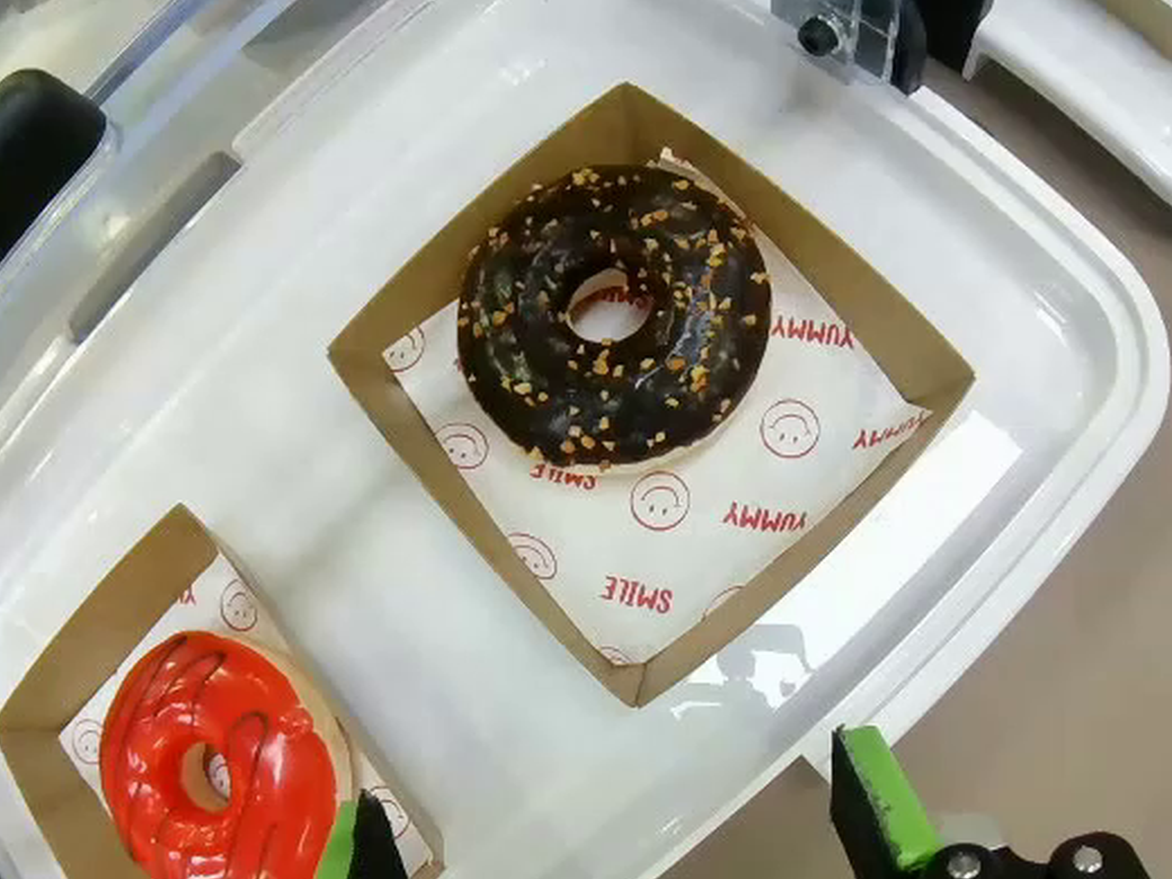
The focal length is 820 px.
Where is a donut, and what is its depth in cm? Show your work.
Location: (578, 400)
Endpoints: (458, 316), (767, 316)
Apparent span = 767 - 458 = 309 px
Real span ≈ 8.9 cm
Distance = focal length * real span / apparent span = 820 * 8.9 / 309 = 23.6 cm
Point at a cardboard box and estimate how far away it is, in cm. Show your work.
Location: (623, 127)
Endpoints: (468, 206), (820, 558)
Apparent span = sqrt((820 - 468)^2 + (558 - 206)^2) = 498 px
Real span ≈ 14.9 cm
Distance = focal length * real span / apparent span = 820 * 14.9 / 498 = 24.5 cm
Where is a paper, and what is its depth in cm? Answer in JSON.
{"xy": [222, 607], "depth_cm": 26.5}
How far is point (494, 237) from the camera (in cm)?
23.8
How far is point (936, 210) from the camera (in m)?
0.230
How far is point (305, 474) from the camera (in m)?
0.269
